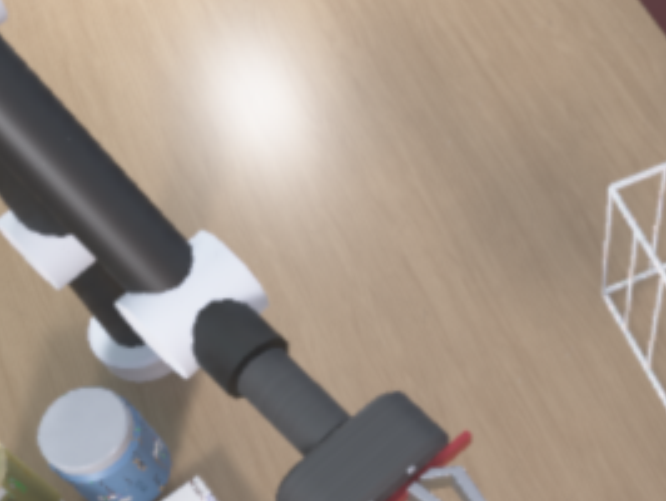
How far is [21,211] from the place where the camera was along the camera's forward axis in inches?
32.67

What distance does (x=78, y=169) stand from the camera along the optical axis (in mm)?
697

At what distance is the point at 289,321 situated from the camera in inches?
40.78

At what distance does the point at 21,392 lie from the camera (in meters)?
1.05

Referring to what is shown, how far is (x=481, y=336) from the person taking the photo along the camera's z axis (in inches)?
38.89

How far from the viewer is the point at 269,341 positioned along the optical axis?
0.71 m

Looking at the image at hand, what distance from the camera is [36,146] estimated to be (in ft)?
2.26
